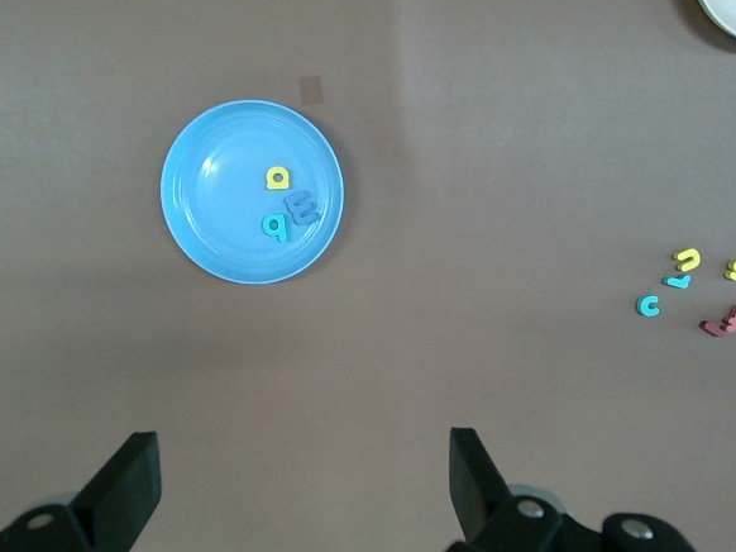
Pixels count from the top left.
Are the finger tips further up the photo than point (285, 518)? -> yes
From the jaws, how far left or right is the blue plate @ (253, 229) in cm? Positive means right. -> -8.5
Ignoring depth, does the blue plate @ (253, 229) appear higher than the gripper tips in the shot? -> yes
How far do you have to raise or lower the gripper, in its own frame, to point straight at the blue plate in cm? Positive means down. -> -5.5
